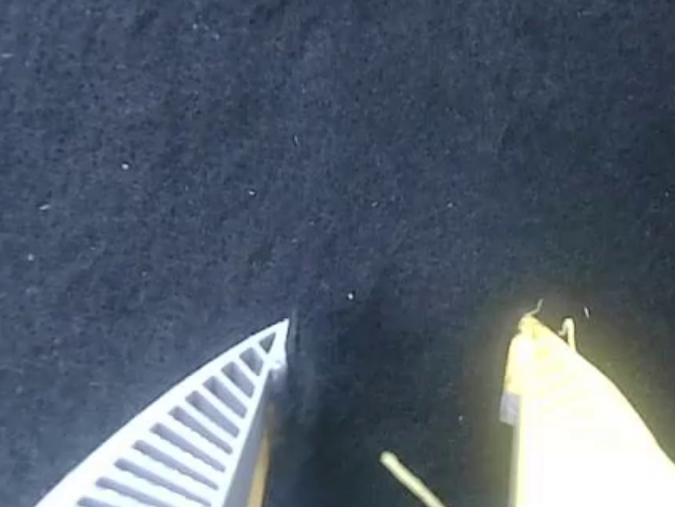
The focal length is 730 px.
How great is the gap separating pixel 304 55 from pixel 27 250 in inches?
3.01

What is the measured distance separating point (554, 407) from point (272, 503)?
60 millimetres

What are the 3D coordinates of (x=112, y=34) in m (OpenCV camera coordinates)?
(-0.053, -0.052, 0.174)

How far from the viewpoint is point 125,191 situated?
167 millimetres

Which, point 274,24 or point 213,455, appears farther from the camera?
point 274,24

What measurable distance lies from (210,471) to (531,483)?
43 millimetres

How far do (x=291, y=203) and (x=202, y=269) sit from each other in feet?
0.081

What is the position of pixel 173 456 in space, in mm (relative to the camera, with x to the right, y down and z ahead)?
(-23, 28, 102)

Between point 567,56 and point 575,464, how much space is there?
0.354 ft

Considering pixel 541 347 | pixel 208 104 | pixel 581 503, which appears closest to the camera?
pixel 581 503

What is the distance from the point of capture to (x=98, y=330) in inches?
6.41

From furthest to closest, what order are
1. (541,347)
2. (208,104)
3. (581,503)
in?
(208,104) → (541,347) → (581,503)

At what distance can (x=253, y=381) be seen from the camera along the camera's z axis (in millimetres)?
122

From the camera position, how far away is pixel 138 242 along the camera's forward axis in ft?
0.542

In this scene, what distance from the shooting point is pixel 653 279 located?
0.160m

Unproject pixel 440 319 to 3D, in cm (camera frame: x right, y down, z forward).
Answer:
(2.3, 1.4, 16.0)

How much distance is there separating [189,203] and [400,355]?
58mm

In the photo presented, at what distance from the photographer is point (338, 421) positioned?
0.154 metres

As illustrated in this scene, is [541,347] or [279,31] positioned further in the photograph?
[279,31]

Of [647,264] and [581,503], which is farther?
[647,264]

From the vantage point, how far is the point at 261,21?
173 millimetres

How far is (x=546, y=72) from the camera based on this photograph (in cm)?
16.9

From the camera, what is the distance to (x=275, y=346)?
0.130m
